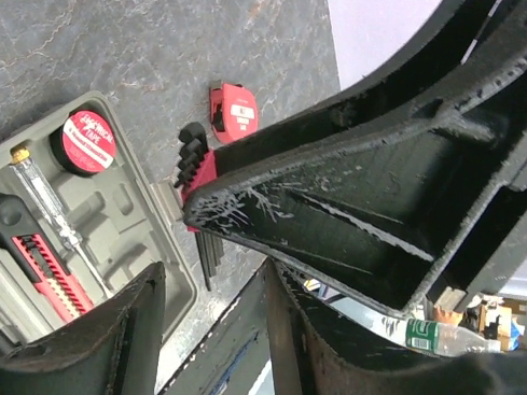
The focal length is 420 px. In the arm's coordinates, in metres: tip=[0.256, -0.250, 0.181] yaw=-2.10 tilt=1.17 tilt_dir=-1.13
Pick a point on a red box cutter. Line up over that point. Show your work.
Red box cutter: pixel (5, 215)
Spot straight below the gripper: (5, 251)
Offset right in the image ≈ 0.000 m
Offset up in the image ≈ 0.021 m
Image right, in the arm's axes = (cos(yaw), sin(yaw)) = (cos(-2.10), sin(-2.10)) = (-0.505, -0.863)
Image up, in the arm's axes = (-sin(yaw), cos(yaw)) = (0.863, -0.505)
Move = offset right × image right + offset up × image up = 0.000 × (-0.505, -0.863) + 0.021 × (0.863, -0.505) = (0.018, -0.011) m
Target = tip + move = (0.256, -0.250) + (0.018, -0.011) = (0.274, -0.261) m
Length of the move = √(0.018² + (-0.011)²) = 0.021 m
Already lined up (within 0.02 m)? 0.021 ≥ 0.02, so no
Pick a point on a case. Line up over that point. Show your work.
Case: pixel (123, 214)
Spot straight below the gripper: (5, 251)
Offset right in the image ≈ 0.095 m
Offset up in the image ≈ 0.021 m
Image right, in the arm's axes = (cos(yaw), sin(yaw)) = (cos(-2.10), sin(-2.10)) = (-0.505, -0.863)
Image up, in the arm's axes = (-sin(yaw), cos(yaw)) = (0.863, -0.505)
Move = offset right × image right + offset up × image up = 0.095 × (-0.505, -0.863) + 0.021 × (0.863, -0.505) = (-0.030, -0.093) m
Target = tip + move = (0.256, -0.250) + (-0.030, -0.093) = (0.226, -0.343) m
Length of the move = √((-0.030)² + (-0.093)²) = 0.098 m
Already lined up (within 0.02 m)? 0.098 ≥ 0.02, so no
